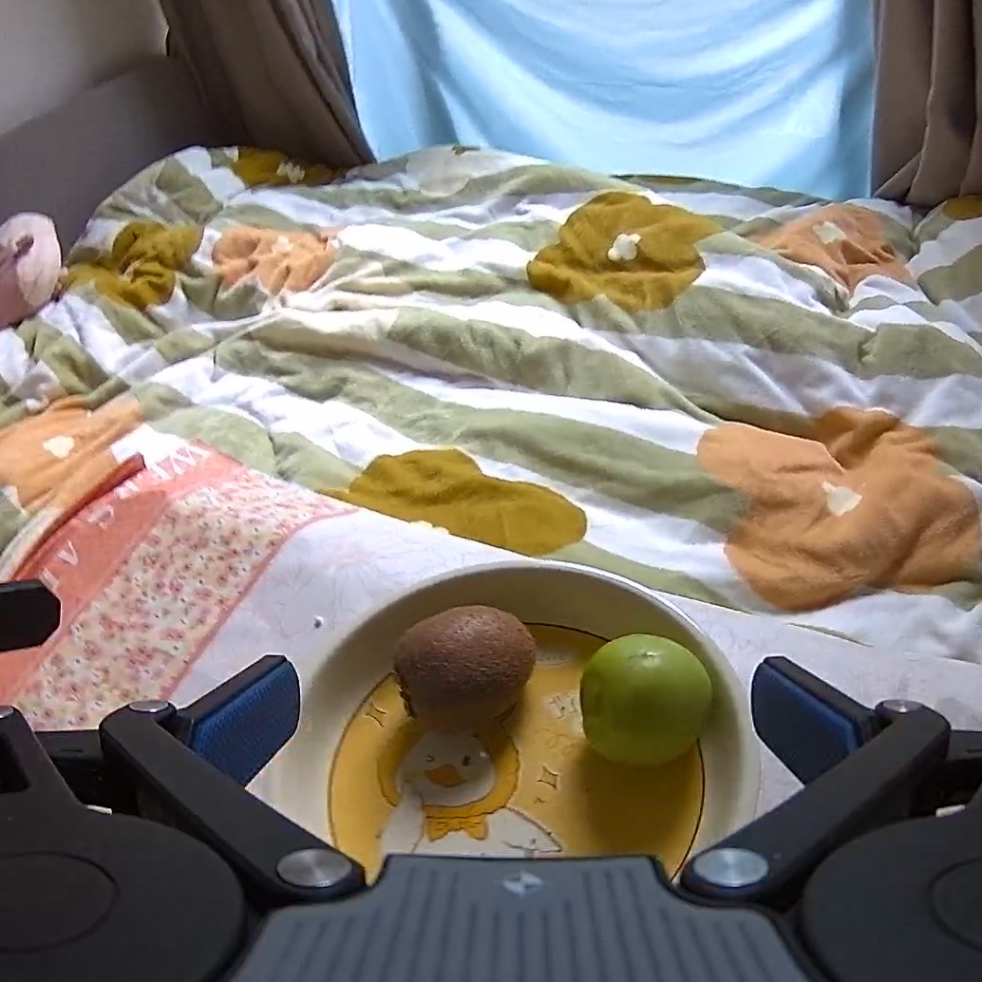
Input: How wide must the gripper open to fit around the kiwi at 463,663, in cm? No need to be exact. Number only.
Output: 6
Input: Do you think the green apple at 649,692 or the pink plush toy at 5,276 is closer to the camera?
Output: green apple
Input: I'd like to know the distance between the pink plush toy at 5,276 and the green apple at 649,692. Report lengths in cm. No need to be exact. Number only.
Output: 120
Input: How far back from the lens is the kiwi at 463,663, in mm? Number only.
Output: 290
